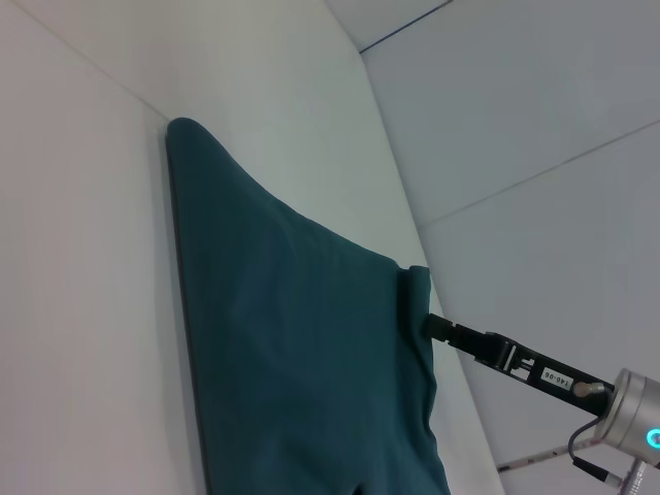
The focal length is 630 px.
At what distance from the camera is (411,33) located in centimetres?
117.6

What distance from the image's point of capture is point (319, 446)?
0.365 metres

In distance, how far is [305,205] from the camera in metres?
0.593

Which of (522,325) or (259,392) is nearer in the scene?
(259,392)

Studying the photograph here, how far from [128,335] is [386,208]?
24.75 inches

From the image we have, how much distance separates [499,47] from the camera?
1.075 m

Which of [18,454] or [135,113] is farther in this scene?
[135,113]

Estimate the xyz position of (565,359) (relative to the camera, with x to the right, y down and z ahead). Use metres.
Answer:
(0.330, 0.146, 0.863)

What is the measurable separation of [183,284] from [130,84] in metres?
0.136

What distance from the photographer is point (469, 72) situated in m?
1.088

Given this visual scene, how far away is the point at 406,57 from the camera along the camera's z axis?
45.85 inches

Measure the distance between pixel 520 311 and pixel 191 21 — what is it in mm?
619

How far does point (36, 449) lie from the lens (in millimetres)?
231

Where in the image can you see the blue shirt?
(299, 341)

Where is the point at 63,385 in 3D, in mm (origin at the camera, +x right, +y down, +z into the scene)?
(-104, 53, 253)

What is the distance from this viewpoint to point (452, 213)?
1.018 metres

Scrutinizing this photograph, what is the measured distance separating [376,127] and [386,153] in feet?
0.170

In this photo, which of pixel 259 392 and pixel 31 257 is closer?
pixel 31 257
